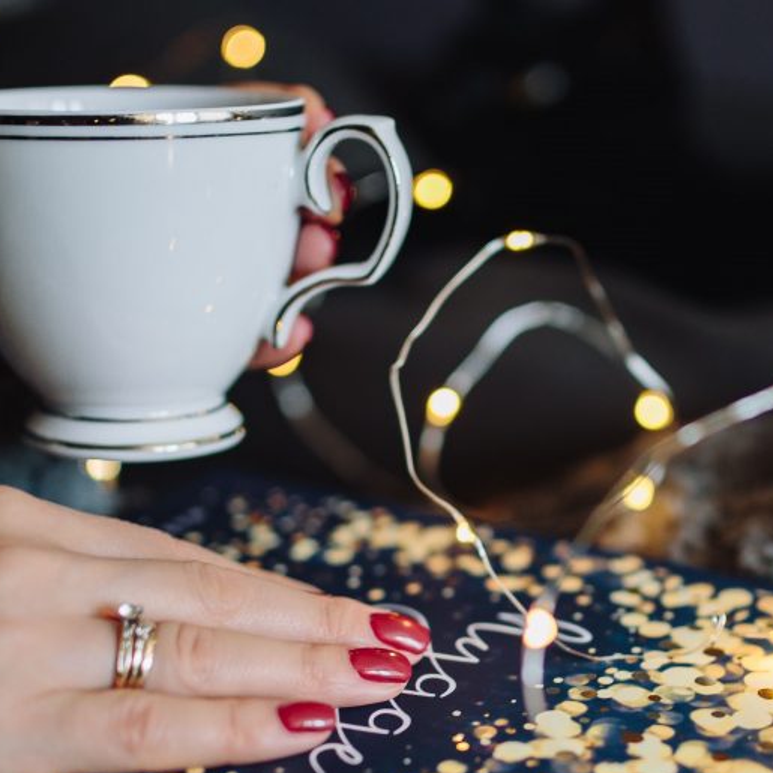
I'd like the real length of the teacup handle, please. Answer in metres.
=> 0.060
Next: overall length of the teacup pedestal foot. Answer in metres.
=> 0.052
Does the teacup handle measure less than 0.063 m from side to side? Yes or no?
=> Yes.
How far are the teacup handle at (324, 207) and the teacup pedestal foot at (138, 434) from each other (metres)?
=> 0.070
